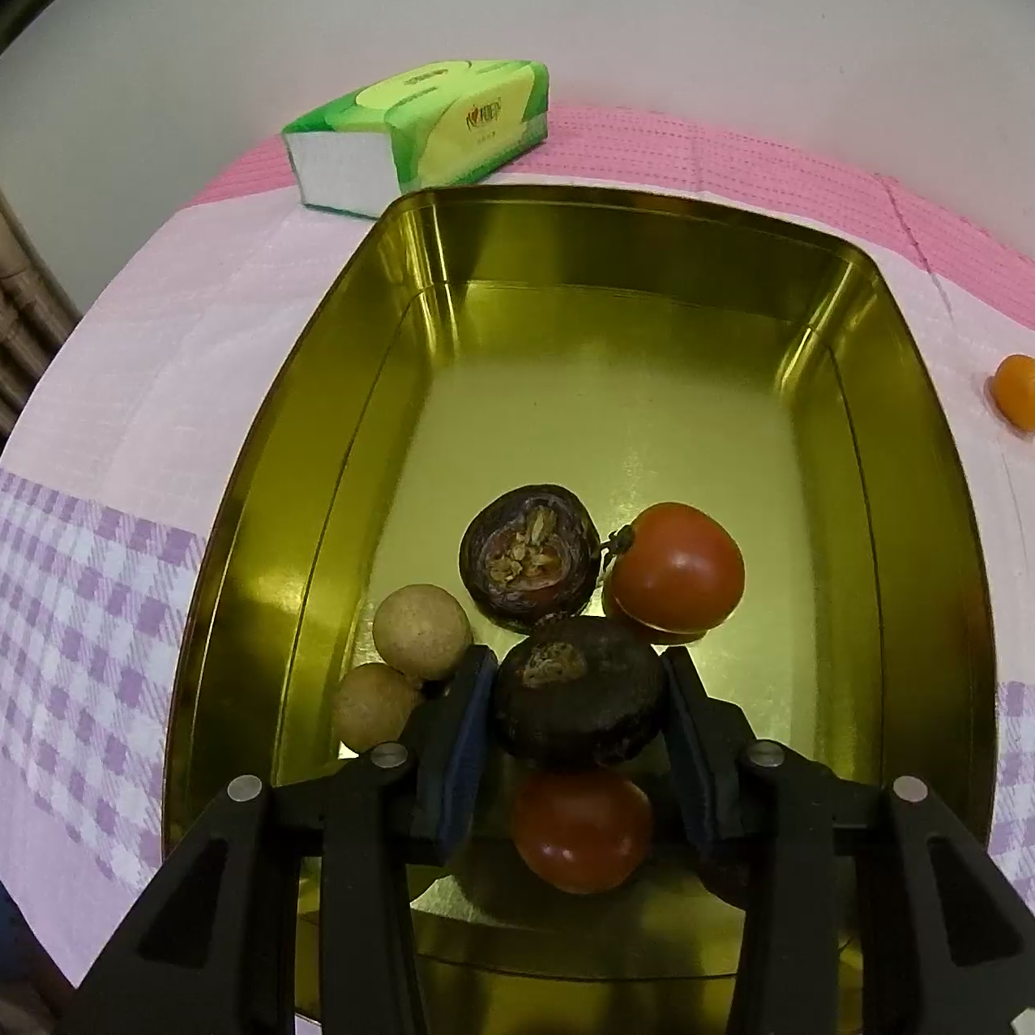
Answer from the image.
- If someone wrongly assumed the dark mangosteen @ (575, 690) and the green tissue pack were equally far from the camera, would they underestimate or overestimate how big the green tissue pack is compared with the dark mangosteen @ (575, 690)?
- Underestimate
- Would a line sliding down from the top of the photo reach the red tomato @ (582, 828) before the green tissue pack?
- No
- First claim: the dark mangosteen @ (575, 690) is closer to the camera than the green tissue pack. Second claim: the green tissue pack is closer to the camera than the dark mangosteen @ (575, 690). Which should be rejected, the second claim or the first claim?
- The second claim
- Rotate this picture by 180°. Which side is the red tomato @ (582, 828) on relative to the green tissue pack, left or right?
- Left
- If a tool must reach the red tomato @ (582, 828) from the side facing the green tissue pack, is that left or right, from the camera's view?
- Left
